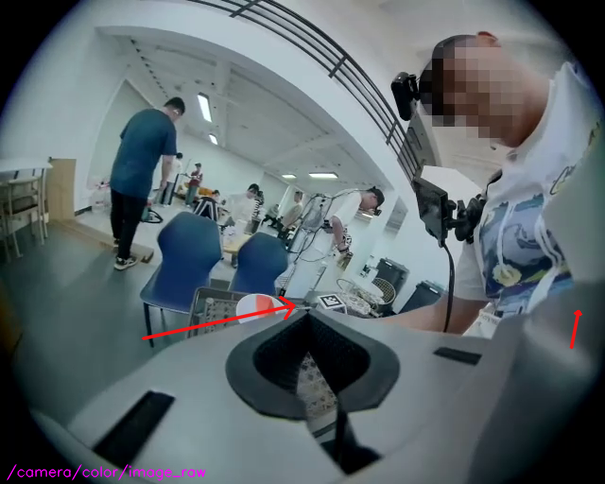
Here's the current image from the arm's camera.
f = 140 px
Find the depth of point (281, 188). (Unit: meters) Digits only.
6.44
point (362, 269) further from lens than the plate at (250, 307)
Yes.
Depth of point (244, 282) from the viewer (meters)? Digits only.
1.12
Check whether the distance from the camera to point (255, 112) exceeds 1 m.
Yes.
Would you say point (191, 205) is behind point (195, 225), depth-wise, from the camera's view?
Yes.
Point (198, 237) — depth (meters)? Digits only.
0.85
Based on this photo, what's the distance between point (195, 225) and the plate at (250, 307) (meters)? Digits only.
0.81
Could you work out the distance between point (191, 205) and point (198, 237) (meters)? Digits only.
4.48
